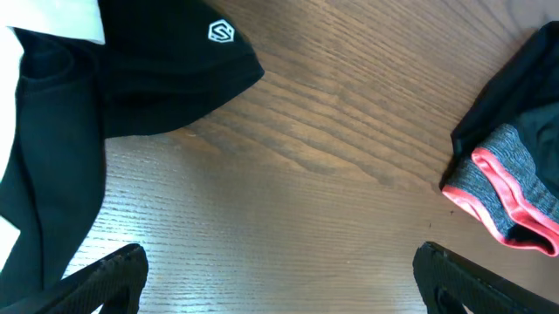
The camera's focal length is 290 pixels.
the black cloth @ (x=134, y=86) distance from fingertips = 137 mm.
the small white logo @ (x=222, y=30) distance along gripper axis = 140 mm.
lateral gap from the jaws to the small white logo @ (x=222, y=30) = Left by 40 mm.
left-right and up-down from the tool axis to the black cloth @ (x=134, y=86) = Left by 87 mm and up by 36 mm.
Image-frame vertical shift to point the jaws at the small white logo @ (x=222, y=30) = Up.
